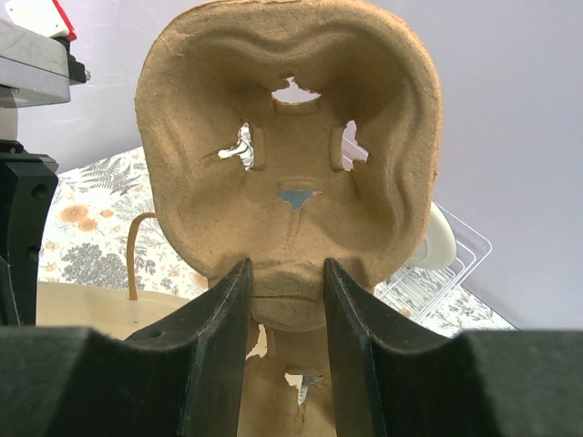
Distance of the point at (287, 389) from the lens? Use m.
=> 0.206 meters
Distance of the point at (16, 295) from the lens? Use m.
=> 0.169 meters
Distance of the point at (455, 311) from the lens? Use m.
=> 0.635 meters
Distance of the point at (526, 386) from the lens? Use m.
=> 0.031 meters
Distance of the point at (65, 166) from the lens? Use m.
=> 0.741 meters
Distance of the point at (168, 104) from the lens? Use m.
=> 0.126 meters
